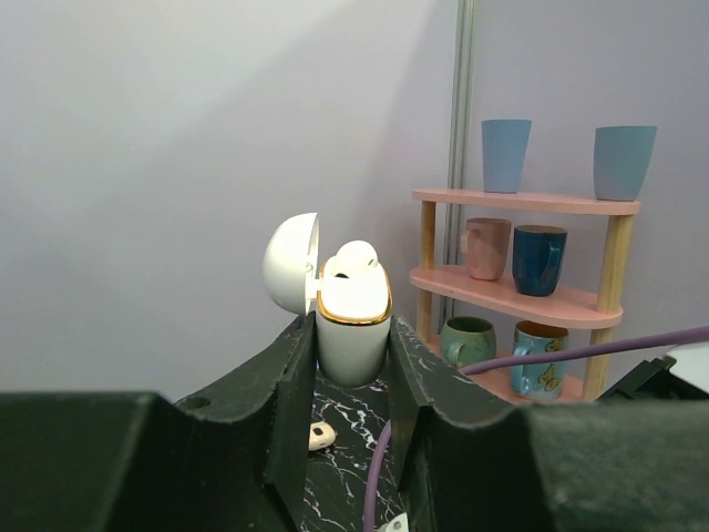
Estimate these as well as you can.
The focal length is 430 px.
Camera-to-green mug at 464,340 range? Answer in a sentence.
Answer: The camera is separated from the green mug at 464,340 by 30.6 in.
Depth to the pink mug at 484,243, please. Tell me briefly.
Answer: The depth of the pink mug at 484,243 is 31.3 in.
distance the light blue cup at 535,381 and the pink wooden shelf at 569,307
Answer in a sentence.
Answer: Between the light blue cup at 535,381 and the pink wooden shelf at 569,307, the distance is 5.2 in.
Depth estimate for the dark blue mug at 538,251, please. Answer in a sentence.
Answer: The picture puts the dark blue mug at 538,251 at a depth of 27.2 in.
